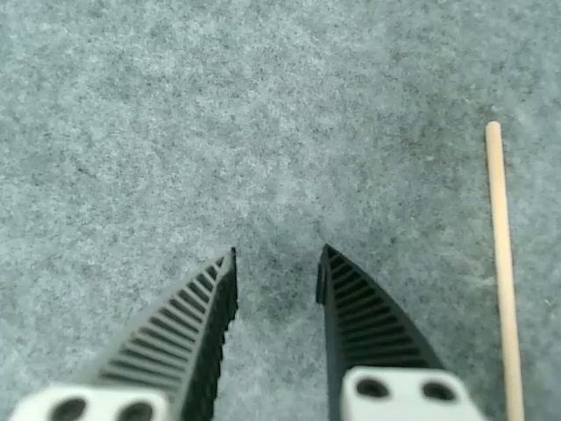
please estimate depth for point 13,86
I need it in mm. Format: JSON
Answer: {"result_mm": 179}
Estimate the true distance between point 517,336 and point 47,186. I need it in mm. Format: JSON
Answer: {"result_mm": 216}
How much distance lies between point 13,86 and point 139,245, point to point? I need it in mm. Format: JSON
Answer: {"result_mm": 93}
